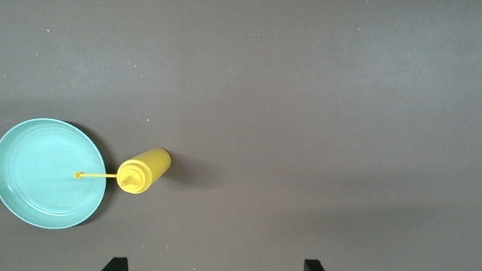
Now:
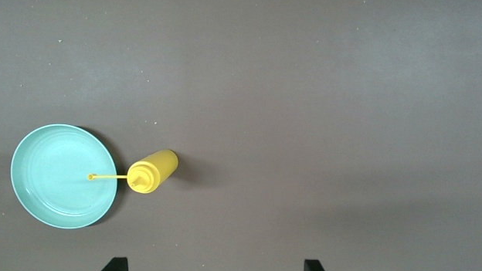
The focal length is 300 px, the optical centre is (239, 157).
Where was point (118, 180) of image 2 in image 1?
[107, 179]
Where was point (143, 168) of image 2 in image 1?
[134, 167]
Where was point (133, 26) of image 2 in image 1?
[127, 18]
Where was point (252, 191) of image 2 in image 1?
[247, 192]
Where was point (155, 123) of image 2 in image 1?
[148, 120]
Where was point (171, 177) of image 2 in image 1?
[164, 177]
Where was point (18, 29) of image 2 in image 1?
[3, 16]
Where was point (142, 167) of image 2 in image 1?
[133, 166]
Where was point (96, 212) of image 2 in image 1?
[83, 212]
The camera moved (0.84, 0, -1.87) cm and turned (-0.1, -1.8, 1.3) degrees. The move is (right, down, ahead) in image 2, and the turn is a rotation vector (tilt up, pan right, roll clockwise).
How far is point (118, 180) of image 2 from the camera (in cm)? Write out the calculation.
Match in image 1: (107, 179)
Lens distortion: small
Without the rotation = (107, 179) rotated by (0.1, 1.8, -1.3) degrees = (119, 181)
Disparity in x = 119 - 118 = 1 px, too small to triangulate
Estimated depth: about 57.4 cm
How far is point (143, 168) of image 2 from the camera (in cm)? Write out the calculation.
Match in image 1: (134, 167)
Lens distortion: small
Without the rotation = (134, 167) rotated by (0.1, 1.8, -1.3) degrees = (145, 169)
Disparity in x = 145 - 143 = 2 px, too small to triangulate
Estimated depth: about 42.1 cm
